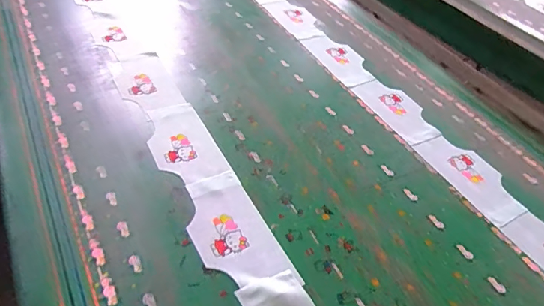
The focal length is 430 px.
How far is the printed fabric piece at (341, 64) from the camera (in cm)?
128.6
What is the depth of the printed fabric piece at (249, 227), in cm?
79.1
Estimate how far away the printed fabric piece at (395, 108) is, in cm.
113.0
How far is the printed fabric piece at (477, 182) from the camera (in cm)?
97.7
